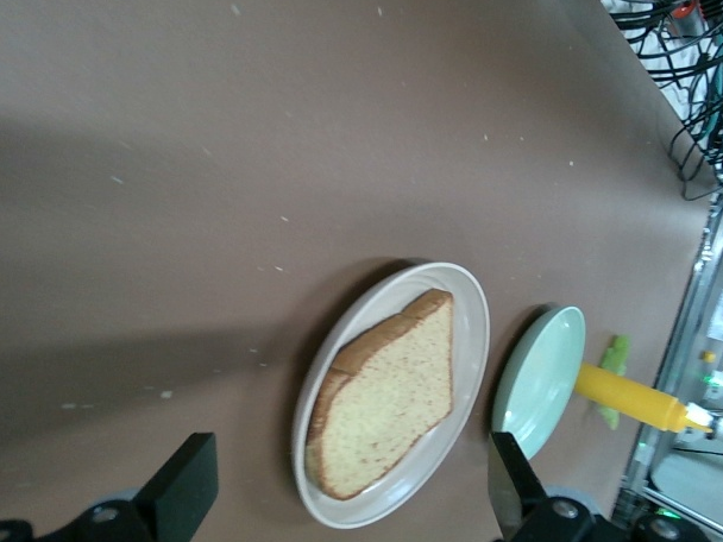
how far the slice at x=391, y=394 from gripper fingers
6.4in
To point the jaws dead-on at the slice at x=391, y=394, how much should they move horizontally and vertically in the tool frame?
right: 0.6in, then down: 1.6in
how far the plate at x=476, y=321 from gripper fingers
9.4in
